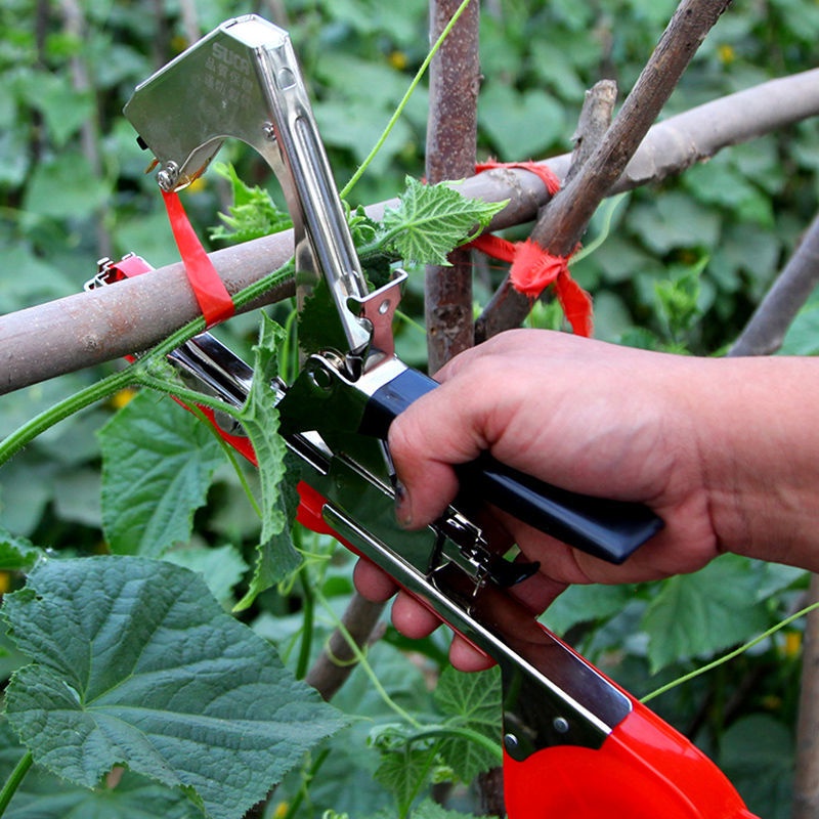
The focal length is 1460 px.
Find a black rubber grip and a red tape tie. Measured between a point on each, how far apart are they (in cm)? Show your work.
Black rubber grip: pixel (526, 490), depth ≈ 45.1 cm
Red tape tie: pixel (540, 260), depth ≈ 55.0 cm
Difference across the image ≈ 8.2 cm
Depth difference = 55.0 − 45.1 = 9.9 cm
Straight-line distance = √(difference across the image² + depth difference²) = √(8.2² + 9.9²) = 12.9 cm
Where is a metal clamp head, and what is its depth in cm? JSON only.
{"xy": [288, 141], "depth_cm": 43.6}
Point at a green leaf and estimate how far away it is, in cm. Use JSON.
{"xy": [269, 469], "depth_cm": 44.1}
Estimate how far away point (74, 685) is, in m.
0.516
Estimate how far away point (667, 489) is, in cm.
47.0
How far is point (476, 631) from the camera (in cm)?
48.4
